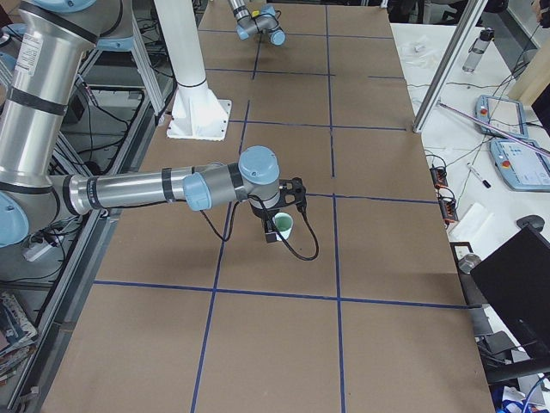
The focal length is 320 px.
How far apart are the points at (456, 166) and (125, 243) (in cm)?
144.2
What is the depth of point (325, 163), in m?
1.34
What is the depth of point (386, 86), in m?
1.64
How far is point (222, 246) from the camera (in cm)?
111.4
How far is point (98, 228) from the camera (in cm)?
210.2
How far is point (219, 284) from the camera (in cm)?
103.4
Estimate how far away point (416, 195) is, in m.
1.24
